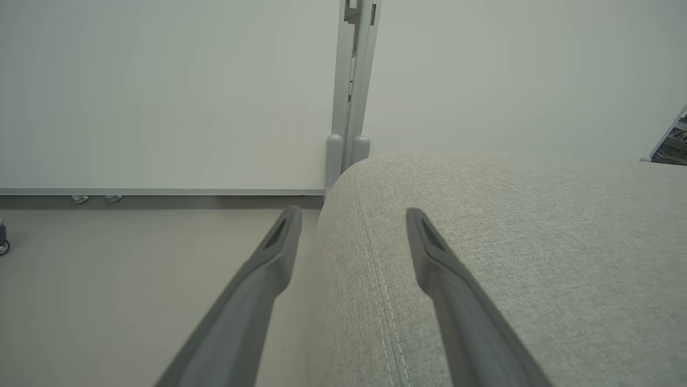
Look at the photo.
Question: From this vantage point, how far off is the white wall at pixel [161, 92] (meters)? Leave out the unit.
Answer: 0.527

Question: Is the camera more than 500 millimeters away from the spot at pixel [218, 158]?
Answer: Yes

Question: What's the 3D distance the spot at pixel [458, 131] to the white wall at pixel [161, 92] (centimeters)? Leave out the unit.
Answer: 67.7

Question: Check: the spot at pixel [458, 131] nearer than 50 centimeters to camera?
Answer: No

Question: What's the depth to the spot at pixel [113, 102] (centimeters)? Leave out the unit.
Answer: 52.3

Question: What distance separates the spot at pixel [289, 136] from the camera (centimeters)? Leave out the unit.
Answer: 61.7

